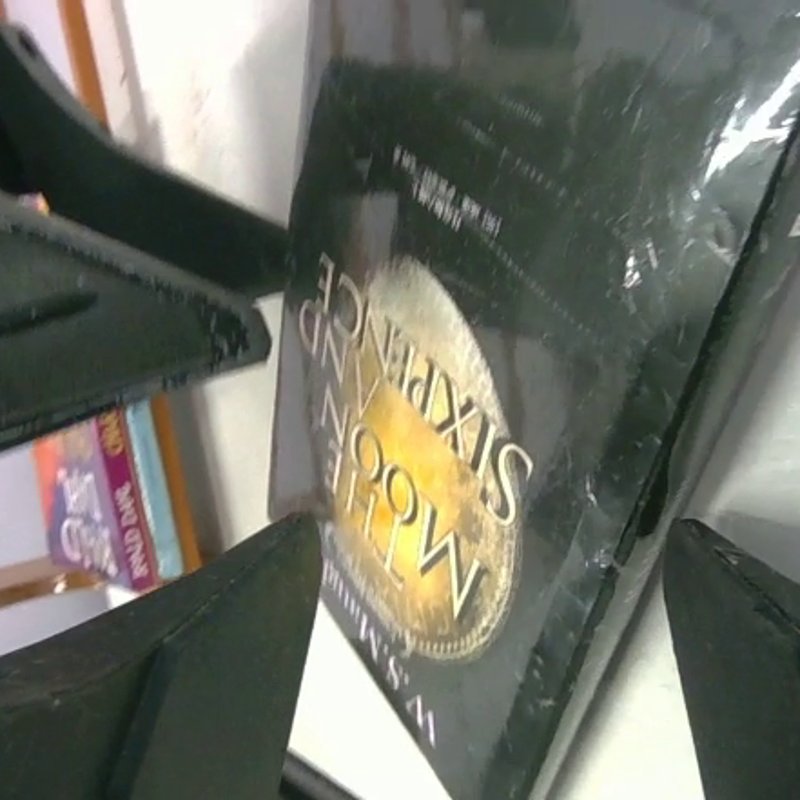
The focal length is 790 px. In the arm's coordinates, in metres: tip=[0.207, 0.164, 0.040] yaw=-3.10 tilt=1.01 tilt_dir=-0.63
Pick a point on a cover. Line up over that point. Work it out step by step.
Cover: pixel (552, 135)
Where the gripper would land: (548, 510)
Error right in the image ~ -0.004 m
Error up in the image ~ 0.070 m
Image right, in the arm's axes = (cos(yaw), sin(yaw)) = (cos(-3.10), sin(-3.10)) = (-0.999, -0.042)
Image up, in the arm's axes = (-sin(yaw), cos(yaw)) = (0.042, -0.999)
Move = error right * image right + error up * image up = -0.004 * (-0.999, -0.042) + 0.070 * (0.042, -0.999) = (0.007, -0.070) m
New position = tip + move = (0.207, 0.164) + (0.007, -0.070) = (0.214, 0.094) m
Length of the move = sqrt(0.007**2 + (-0.070)**2) = 0.070 m
Lined up already (within 0.02 m)? 0.070 >= 0.02, so no
